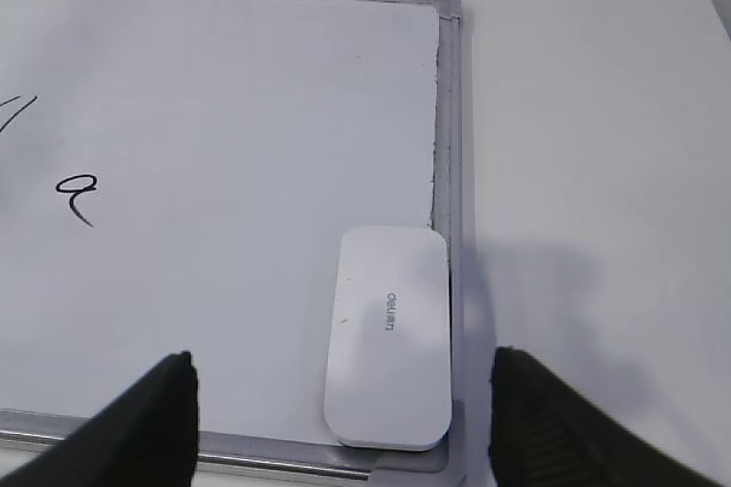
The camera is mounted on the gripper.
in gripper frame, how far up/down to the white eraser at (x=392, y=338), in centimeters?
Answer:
8.7 down
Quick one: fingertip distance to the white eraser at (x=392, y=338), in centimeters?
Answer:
18.4
